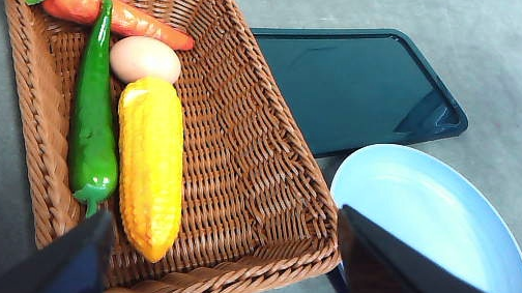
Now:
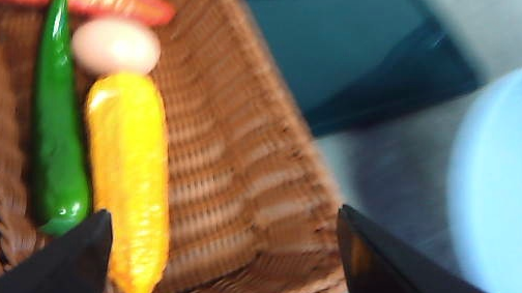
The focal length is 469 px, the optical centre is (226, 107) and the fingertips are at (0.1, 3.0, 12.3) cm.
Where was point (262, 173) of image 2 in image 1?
[263, 174]
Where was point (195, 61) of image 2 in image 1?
[210, 80]
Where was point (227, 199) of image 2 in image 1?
[230, 197]
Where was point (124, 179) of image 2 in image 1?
[148, 157]
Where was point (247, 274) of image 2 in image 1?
[245, 259]
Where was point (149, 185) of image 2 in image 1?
[168, 163]
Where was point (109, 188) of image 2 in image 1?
[134, 165]
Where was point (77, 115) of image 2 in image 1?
[110, 112]
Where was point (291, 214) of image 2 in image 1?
[286, 209]
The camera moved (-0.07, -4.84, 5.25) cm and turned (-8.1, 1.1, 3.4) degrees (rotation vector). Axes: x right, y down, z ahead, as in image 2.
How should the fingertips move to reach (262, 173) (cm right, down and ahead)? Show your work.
In image 1: (263, 174)
Lens distortion: small
Corrected for the turn = (263, 174) rotated by (8.1, -1.1, -3.4) degrees = (256, 105)
Parallax in y = 105 − 173 = -68 px
Pixels from centre = 105 − 107 = -2 px
Depth = (focal length × move down − pixels from centre × move ahead) / parallax = (469 × (-4.84) − (-2) × 5.25) / (-68) = (-2269.96 − (-10.5)) / (-68) = -2259.46 / (-68) = 33.2 cm
Right of the camera = (x − centre x) × depth / focal length = (262 − 226) × 33.2 / 469 = 2.5 cm
Down from the camera = (y − centre y) × depth / focal length = (173 − 107) × 33.2 / 469 = 4.7 cm
From the fingertips = (right, down, depth) − fingertips = (2.5, 4.7, 33.2) − (0.1, 3.0, 12.3) = (2.4, 1.7, 20.9) cm
Is that point where the fingertips would close? no
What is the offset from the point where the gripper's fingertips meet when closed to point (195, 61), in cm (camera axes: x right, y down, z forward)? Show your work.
In image 1: (210, 80)
Lens distortion: small
Corrected for the turn = (210, 80) rotated by (8.1, -1.1, -3.4) degrees = (197, 14)
Parallax in y = 14 − 61 = -47 px
Pixels from centre = 14 − 107 = -93 px
Depth = (focal length × move down − pixels from centre × move ahead) / parallax = (469 × (-4.84) − (-93) × 5.25) / (-47) = (-2269.96 − (-488.25)) / (-47) = -1781.71 / (-47) = 37.9 cm
Right of the camera = (x − centre x) × depth / focal length = (195 − 226) × 37.9 / 469 = -2.5 cm
Down from the camera = (y − centre y) × depth / focal length = (61 − 107) × 37.9 / 469 = -3.7 cm
From the fingertips = (right, down, depth) − fingertips = (-2.5, -3.7, 37.9) − (0.1, 3.0, 12.3) = (-2.6, -6.7, 25.6) cm
Is that point where the fingertips would close? no
